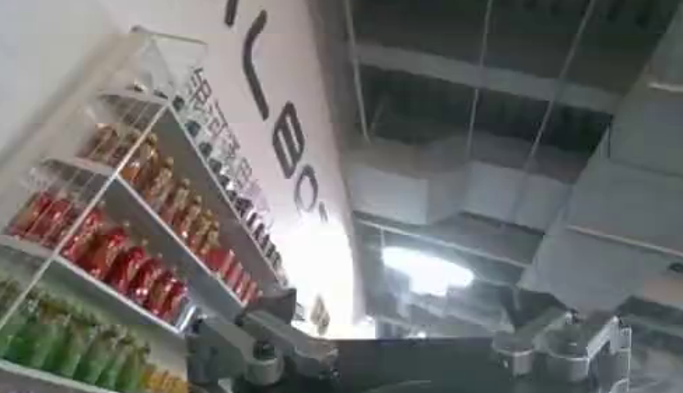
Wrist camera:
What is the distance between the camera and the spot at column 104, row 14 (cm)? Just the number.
137.2
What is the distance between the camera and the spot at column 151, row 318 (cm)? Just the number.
154.6
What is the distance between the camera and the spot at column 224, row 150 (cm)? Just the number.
207.4
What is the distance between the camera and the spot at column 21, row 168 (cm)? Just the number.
125.8
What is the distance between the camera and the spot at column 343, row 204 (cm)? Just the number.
361.7
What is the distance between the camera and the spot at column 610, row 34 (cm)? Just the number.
217.0
